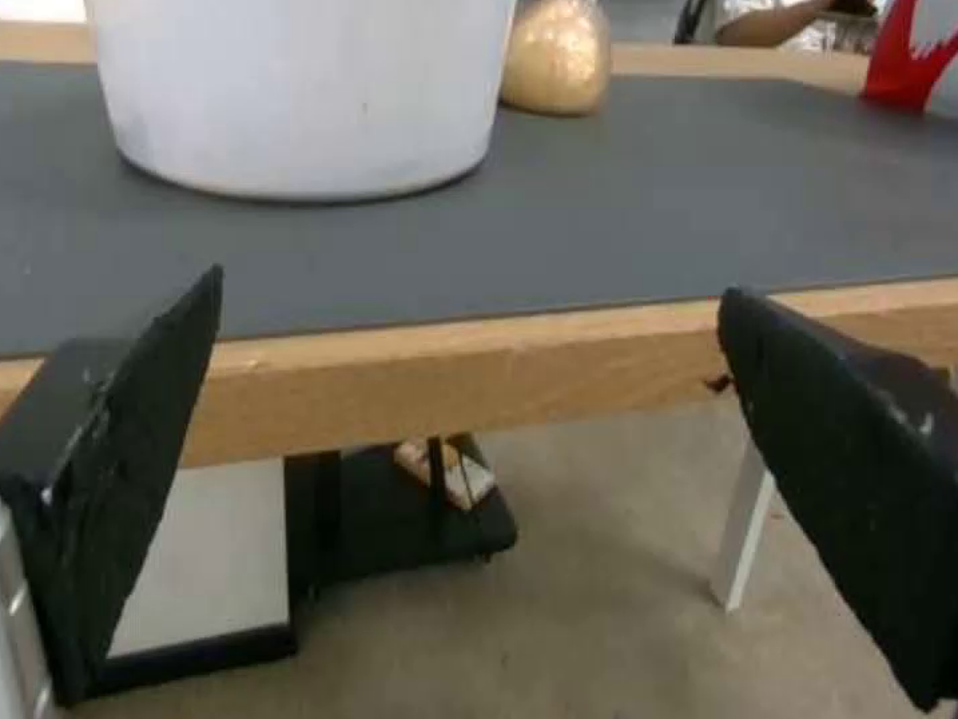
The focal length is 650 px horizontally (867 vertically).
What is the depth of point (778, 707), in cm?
105.7
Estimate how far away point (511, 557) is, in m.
1.282
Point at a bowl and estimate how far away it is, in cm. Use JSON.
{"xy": [291, 24], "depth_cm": 24.4}
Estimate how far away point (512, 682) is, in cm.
107.3
